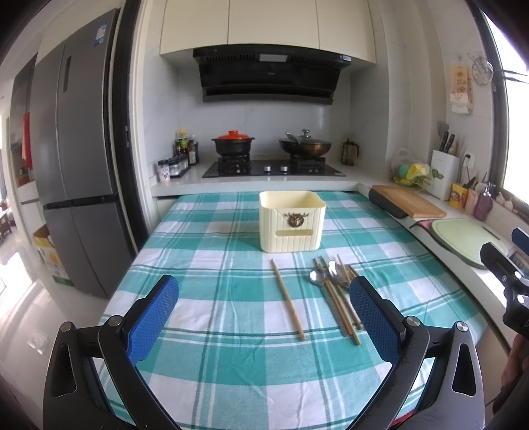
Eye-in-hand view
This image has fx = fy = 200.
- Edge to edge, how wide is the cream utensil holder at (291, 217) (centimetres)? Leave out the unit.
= 15.9
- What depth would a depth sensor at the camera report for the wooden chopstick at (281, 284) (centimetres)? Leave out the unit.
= 41.8
